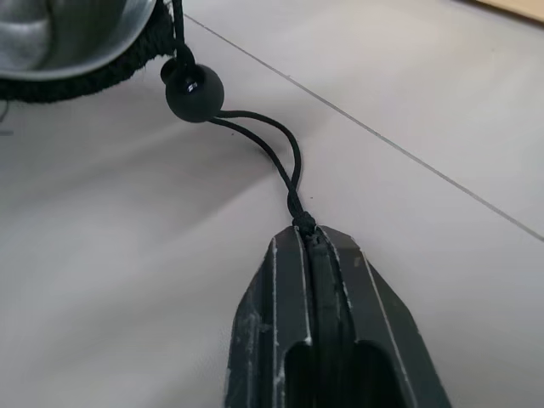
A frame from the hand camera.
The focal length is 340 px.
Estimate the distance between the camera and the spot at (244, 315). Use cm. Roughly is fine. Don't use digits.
Six centimetres

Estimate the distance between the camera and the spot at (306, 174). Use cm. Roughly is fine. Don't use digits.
Twelve centimetres

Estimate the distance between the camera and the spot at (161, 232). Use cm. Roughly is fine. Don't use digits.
Eleven centimetres

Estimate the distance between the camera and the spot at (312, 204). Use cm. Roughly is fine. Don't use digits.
Twelve centimetres

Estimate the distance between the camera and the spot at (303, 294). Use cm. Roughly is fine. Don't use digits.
Seven centimetres

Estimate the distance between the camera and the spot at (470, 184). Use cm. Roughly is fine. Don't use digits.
Twelve centimetres

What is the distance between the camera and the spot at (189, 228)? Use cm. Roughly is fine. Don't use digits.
Eleven centimetres

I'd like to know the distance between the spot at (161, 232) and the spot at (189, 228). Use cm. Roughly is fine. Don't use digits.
One centimetre

